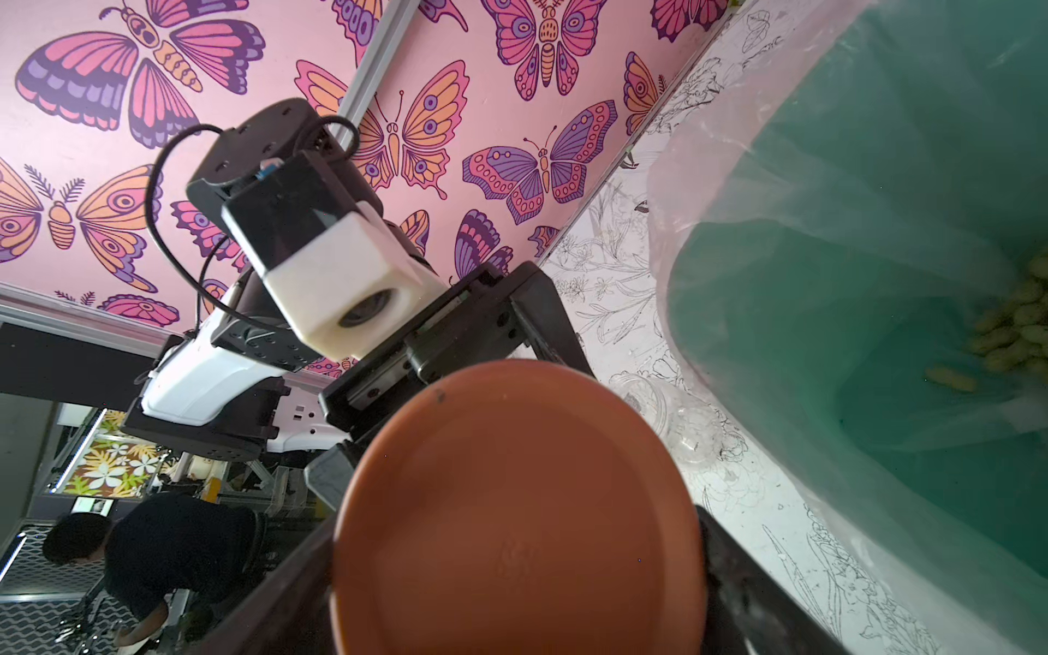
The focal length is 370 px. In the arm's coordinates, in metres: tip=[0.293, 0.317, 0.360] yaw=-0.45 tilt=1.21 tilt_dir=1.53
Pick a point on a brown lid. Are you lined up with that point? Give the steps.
Brown lid: at (518, 528)
Where the gripper would land if it went straight down: (517, 531)
Gap right in the picture ≈ 0.017 m
Gap up in the picture ≈ -0.002 m
Picture right, in the arm's axes = (cos(yaw), sin(yaw)) = (cos(-0.45), sin(-0.45)) = (0.900, -0.435)
Picture up, in the arm's axes = (-sin(yaw), cos(yaw)) = (0.435, 0.900)
Move = gap right × picture right + gap up × picture up = 0.017 × (0.900, -0.435) + (-0.002) × (0.435, 0.900) = (0.014, -0.009) m
Target = tip + move = (0.293, 0.317) + (0.014, -0.009) = (0.307, 0.308) m
Distance to move = √(0.014² + (-0.009)²) = 0.017 m
Lined up (within 0.02 m)? 0.017 < 0.02, so yes
